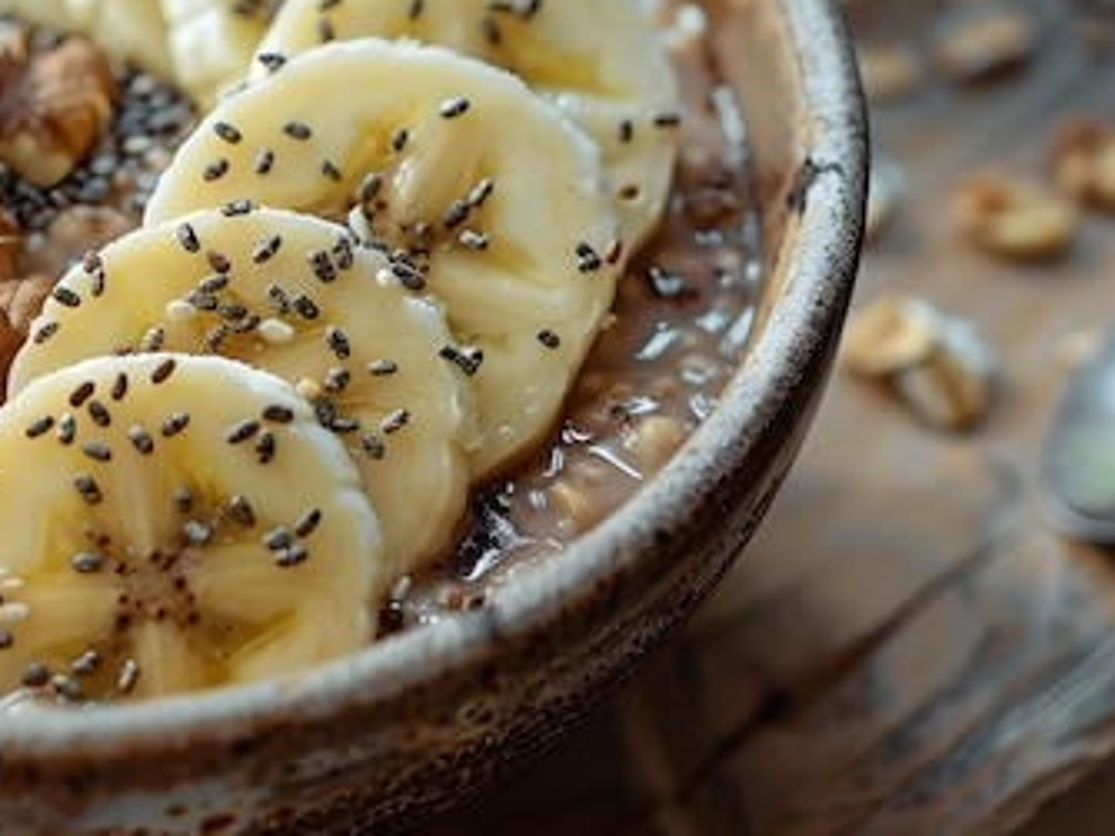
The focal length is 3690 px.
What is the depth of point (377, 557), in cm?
27.5
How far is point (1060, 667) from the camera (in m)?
0.321
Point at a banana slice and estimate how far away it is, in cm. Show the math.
Pixel: (431, 204)
Edge pixels: (257, 78), (600, 324)
Apparent size = sqrt((600 - 257)**2 + (324 - 78)**2) = 422 px
Actual size ~ 3.4 cm
Depth = focal length * actual size / apparent size = 3690 * 3.4 / 422 = 29.7 cm
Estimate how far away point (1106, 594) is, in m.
0.326
